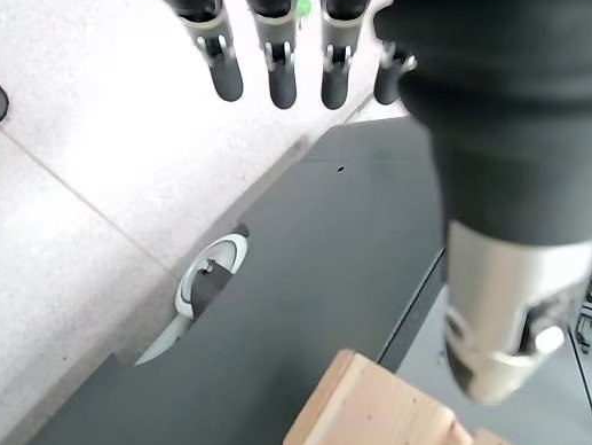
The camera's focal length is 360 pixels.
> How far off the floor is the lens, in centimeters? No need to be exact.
61
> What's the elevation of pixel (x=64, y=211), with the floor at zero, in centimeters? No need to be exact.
0
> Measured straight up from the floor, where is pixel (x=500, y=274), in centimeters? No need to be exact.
58
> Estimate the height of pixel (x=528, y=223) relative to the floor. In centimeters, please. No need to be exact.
59
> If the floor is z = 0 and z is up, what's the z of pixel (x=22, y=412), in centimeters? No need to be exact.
0
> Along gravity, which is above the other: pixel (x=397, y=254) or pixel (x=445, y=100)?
pixel (x=445, y=100)
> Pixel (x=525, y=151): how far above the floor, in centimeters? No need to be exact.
59
